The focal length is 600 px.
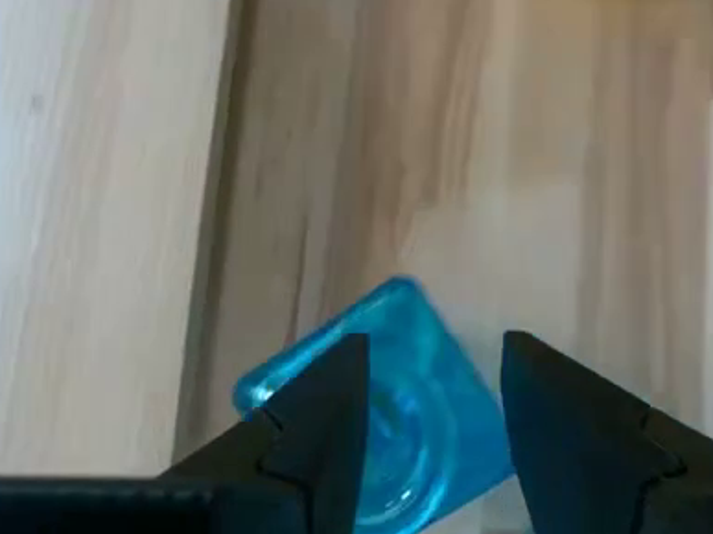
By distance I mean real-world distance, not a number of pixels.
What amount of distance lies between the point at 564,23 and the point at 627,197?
8.3 cm

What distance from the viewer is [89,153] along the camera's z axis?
0.242m

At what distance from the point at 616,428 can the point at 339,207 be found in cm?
20.8

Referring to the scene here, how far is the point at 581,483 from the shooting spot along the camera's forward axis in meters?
0.071

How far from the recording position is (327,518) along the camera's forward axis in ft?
0.215

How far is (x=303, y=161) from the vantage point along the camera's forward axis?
272 millimetres

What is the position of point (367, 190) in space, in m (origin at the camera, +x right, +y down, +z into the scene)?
(0.005, -0.034, 0.266)

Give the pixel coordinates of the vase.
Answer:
(384,330)

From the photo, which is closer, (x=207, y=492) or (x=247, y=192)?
(x=207, y=492)

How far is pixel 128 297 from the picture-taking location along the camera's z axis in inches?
9.21

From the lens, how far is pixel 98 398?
0.232 m

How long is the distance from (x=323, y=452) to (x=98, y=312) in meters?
0.196

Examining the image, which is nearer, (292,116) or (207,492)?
(207,492)

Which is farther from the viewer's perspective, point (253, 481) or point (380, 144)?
point (380, 144)

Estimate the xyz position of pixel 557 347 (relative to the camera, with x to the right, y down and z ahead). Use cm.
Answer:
(8.4, 3.3, 24.6)

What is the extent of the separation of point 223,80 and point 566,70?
5.74 inches

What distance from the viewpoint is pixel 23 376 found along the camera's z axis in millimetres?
238

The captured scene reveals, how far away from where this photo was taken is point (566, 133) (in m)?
0.252
